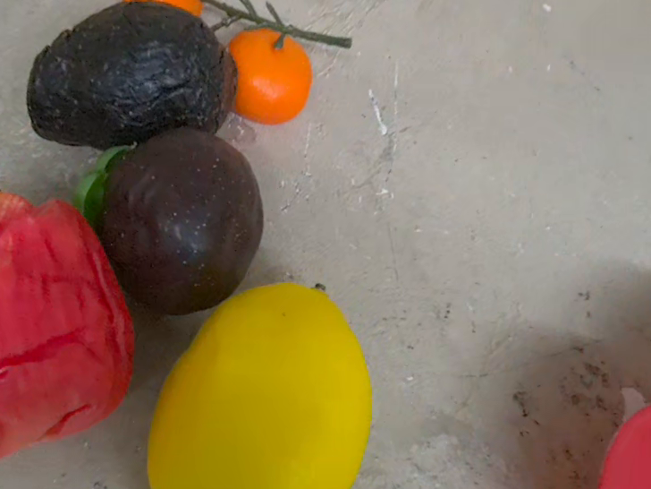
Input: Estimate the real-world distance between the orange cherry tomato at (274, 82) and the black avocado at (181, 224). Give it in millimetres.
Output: 97 millimeters.
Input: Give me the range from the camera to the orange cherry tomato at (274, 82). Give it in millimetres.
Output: 262 millimeters.
